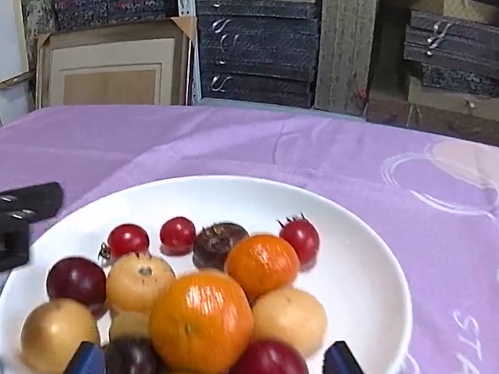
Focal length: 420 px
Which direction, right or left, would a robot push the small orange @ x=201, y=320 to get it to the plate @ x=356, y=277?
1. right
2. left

1

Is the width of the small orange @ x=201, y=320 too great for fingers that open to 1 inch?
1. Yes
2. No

1

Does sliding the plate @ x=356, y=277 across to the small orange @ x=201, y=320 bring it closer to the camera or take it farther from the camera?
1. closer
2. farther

1

